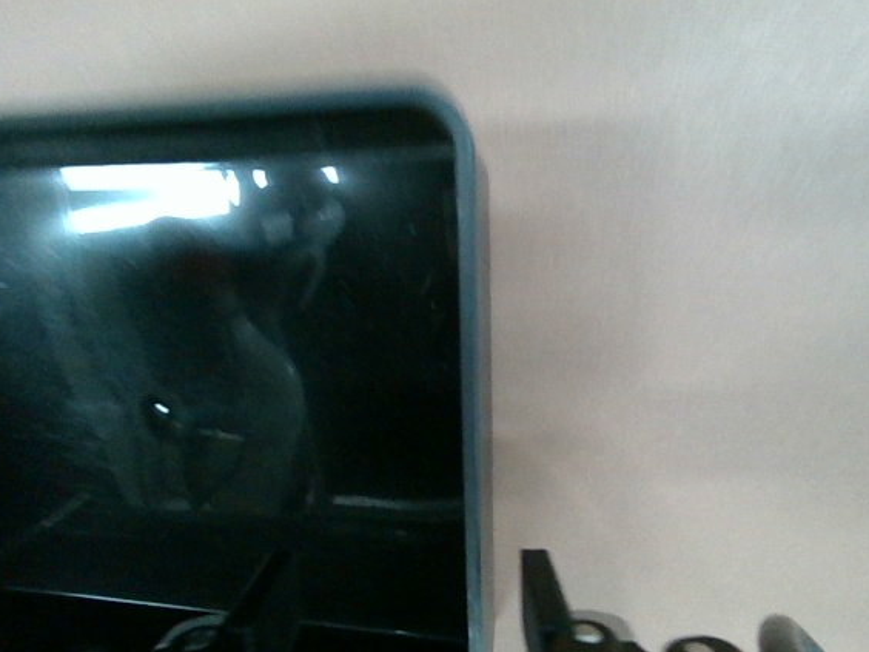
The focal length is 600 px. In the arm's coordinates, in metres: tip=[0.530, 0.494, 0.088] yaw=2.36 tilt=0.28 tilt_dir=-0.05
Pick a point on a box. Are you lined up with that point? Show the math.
Box: at (219, 326)
Where the gripper would land: (464, 440)
Offset right in the image ≈ -0.104 m
Offset up in the image ≈ 0.044 m
Image right, in the arm's axes = (cos(yaw), sin(yaw)) = (cos(2.36), sin(2.36)) = (-0.710, 0.704)
Image up, in the arm's axes = (-sin(yaw), cos(yaw)) = (-0.704, -0.710)
Move = offset right × image right + offset up × image up = -0.104 × (-0.710, 0.704) + 0.044 × (-0.704, -0.710) = (0.043, -0.104) m
Target = tip + move = (0.530, 0.494) + (0.043, -0.104) = (0.573, 0.390) m
Distance to move = √(0.043² + (-0.104)²) = 0.113 m
Lined up (within 0.02 m)? 0.113 ≥ 0.02, so no
